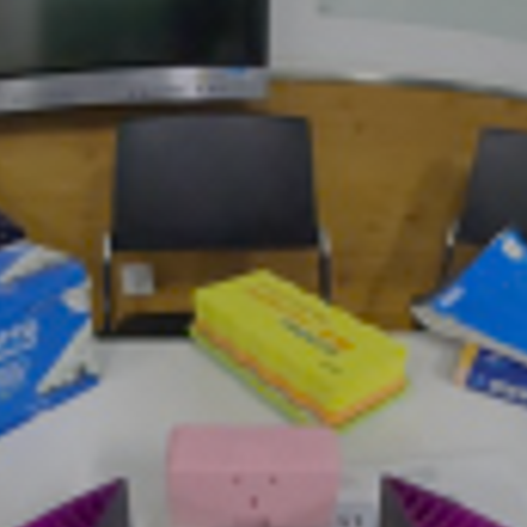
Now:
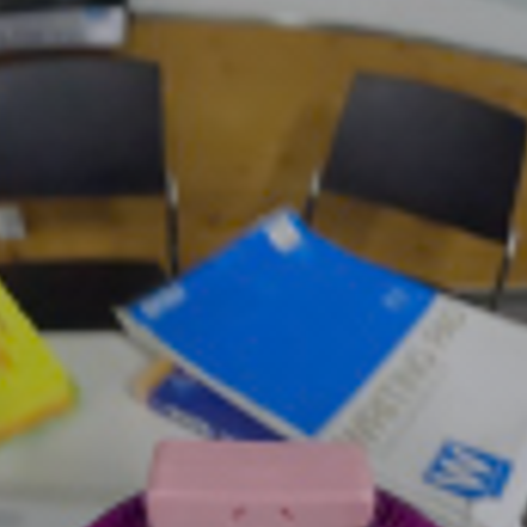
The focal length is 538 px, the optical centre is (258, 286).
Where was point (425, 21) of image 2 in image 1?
out of view
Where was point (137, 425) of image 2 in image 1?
[465, 400]
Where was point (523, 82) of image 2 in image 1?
out of view
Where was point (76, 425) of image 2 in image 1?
[411, 404]
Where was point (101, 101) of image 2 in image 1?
[254, 154]
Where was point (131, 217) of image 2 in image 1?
hidden
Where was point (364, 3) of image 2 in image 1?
[476, 63]
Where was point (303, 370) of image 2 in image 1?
out of view
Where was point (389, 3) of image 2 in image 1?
[497, 62]
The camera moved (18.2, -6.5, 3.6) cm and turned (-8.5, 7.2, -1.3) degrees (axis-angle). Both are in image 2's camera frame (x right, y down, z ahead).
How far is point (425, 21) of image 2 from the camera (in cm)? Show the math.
Match in image 1: out of view, so can't triangulate
Depth by eye ≈ 129.5 cm
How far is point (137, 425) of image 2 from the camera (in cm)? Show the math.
Match in image 1: (465, 400)
Lens distortion: too large to triangulate
Depth by eye ≈ 35.0 cm
